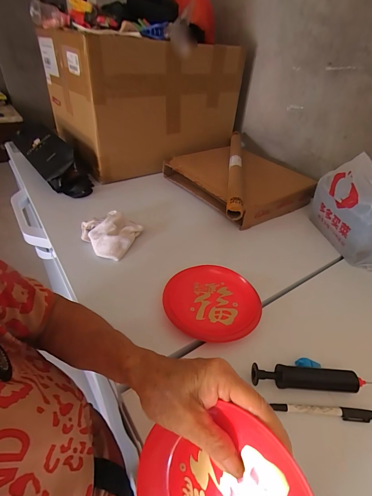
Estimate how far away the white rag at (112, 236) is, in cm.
58.7
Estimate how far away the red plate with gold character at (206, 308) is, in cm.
46.5
